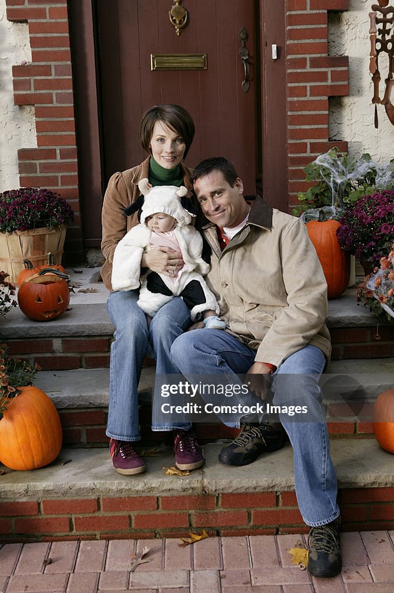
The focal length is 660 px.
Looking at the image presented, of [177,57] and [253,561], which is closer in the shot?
[253,561]

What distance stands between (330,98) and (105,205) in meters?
2.02

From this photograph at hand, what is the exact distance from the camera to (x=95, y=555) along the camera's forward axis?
2484mm

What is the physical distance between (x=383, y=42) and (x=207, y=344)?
2616 millimetres

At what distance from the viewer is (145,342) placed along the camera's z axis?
265 centimetres

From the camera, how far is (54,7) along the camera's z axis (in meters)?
4.14

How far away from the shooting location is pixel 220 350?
2645mm

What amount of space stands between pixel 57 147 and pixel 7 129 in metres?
0.38

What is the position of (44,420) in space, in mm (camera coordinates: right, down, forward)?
(-619, 500, 2656)

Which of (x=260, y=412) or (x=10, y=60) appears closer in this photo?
(x=260, y=412)

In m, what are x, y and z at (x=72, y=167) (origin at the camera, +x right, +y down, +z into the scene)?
(-0.83, -0.85, 4.34)

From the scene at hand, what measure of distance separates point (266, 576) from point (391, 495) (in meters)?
0.62

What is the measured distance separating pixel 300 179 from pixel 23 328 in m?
2.16

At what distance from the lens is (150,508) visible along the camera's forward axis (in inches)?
101

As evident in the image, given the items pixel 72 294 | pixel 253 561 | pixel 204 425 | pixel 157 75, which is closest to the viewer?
pixel 253 561

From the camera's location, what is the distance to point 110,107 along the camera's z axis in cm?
457

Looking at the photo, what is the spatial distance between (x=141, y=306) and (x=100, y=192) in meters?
1.84

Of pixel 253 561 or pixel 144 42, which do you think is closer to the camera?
pixel 253 561

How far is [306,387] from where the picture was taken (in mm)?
2413

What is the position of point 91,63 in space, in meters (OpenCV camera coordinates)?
(-0.69, -1.53, 4.30)

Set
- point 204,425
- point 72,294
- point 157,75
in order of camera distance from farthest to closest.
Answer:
point 157,75
point 72,294
point 204,425

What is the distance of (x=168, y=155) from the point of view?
9.61ft

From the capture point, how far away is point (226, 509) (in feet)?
8.44
